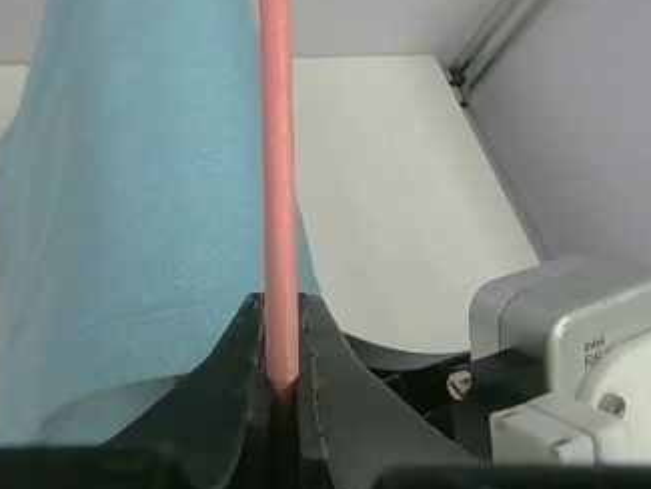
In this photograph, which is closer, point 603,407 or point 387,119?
point 603,407

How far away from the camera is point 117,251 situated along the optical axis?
0.587 ft

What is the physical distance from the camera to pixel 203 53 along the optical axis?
0.717 feet

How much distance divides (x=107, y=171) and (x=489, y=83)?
2.403 feet

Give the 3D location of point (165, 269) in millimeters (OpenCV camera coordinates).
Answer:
(-36, 6, 173)

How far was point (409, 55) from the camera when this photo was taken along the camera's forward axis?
83.7 cm

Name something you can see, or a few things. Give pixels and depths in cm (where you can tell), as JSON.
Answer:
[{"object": "pink hanger", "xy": [277, 33]}, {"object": "light blue trousers", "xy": [131, 133], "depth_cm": 20.1}]

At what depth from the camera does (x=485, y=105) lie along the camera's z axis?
877mm

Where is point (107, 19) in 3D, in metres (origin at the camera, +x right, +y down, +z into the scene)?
(-0.066, -0.068, 0.230)

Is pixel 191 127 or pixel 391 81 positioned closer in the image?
pixel 191 127

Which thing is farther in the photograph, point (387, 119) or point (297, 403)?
point (387, 119)

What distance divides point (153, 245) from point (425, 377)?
8.7 cm

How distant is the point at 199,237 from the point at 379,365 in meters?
0.085

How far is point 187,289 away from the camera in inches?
6.67

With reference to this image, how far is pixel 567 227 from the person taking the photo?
2.625 ft

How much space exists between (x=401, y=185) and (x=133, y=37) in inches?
20.93

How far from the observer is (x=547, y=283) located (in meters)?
0.176

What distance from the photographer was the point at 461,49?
0.863m
